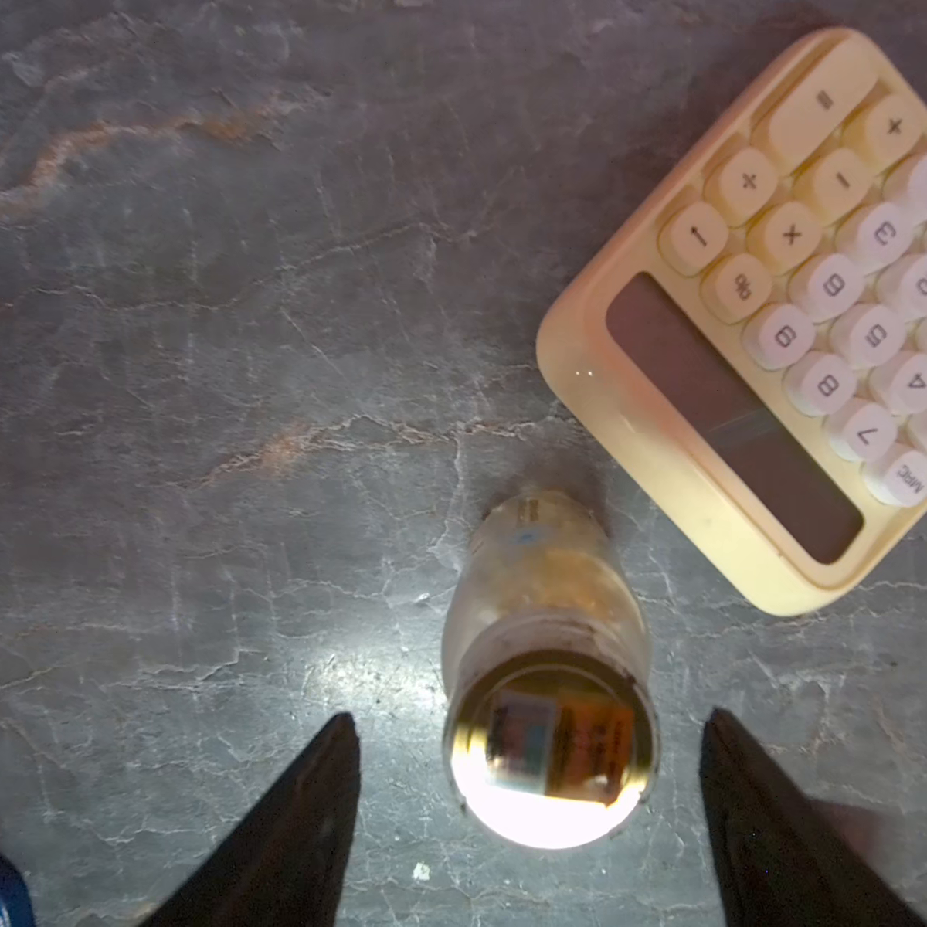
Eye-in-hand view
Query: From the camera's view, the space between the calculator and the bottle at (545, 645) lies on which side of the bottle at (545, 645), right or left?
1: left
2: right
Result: 2
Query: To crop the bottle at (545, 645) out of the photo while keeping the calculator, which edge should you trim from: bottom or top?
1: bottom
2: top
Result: 1
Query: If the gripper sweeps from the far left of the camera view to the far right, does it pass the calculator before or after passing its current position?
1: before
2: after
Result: 2
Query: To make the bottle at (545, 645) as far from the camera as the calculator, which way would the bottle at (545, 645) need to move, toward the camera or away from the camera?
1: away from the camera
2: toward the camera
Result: 1
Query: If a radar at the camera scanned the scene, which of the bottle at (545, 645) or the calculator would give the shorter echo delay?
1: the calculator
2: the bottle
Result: 2
